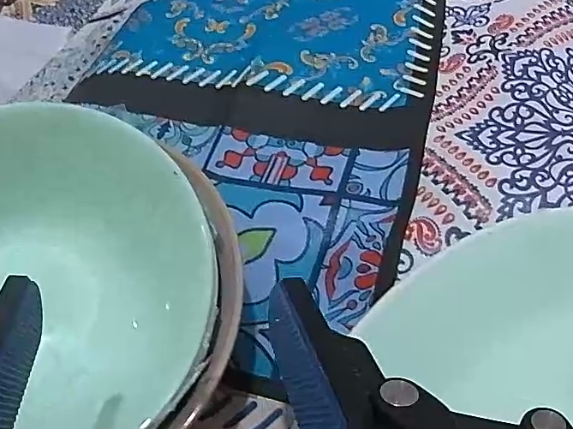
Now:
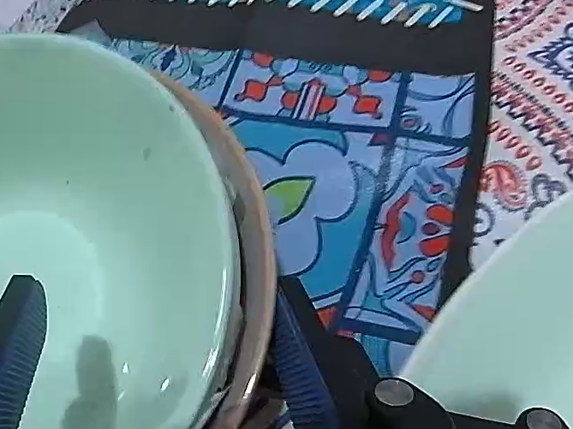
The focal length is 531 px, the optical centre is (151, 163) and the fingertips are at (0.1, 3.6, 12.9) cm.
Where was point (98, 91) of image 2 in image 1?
[110, 151]
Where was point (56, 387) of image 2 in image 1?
[51, 384]
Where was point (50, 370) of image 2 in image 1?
[44, 370]
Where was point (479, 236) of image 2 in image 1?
[401, 274]
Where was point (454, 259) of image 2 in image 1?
[379, 290]
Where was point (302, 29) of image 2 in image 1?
[274, 110]
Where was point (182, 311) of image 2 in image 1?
[166, 320]
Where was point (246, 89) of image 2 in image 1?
[225, 158]
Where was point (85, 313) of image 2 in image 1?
[81, 324]
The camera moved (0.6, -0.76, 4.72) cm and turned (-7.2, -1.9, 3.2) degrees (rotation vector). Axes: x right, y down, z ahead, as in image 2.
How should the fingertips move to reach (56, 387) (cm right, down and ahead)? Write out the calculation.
Match in image 1: (51, 384)
Lens distortion: large, but it mostly cancels out here
Corrected for the turn = (51, 384) rotated by (7.2, 1.9, -3.2) degrees = (83, 313)
Disparity in y = 313 - 387 = -74 px
Pixels from centre = 313 - 163 = 150 px
Depth = (focal length * move down - pixels from centre * move ahead) / disparity = (531 * (-0.76) - 150 * 4.72) / (-74) = (-403.56 - 708) / (-74) = -1111.56 / (-74) = 15.0 cm
Right of the camera ~ -2.9 cm
Down from the camera ~ 6.8 cm
Offset = (right, down, depth) - fingertips = (-2.9, 6.8, 15.0) - (0.1, 3.6, 12.9) = (-3.0, 3.2, 2.1) cm
Between the fingers? no
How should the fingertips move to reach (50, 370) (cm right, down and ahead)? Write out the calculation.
Match in image 1: (44, 370)
Lens distortion: large, but it mostly cancels out here
Corrected for the turn = (44, 370) rotated by (7.2, 1.9, -3.2) degrees = (75, 300)
Disparity in y = 300 - 370 = -70 px
Pixels from centre = 300 - 163 = 137 px
Depth = (focal length * move down - pixels from centre * move ahead) / disparity = (531 * (-0.76) - 137 * 4.72) / (-70) = (-403.56 - 646.64) / (-70) = -1050.2 / (-70) = 15.0 cm
Right of the camera ~ -3.1 cm
Down from the camera ~ 6.2 cm
Offset = (right, down, depth) - fingertips = (-3.1, 6.2, 15.0) - (0.1, 3.6, 12.9) = (-3.2, 2.6, 2.1) cm
Between the fingers? no
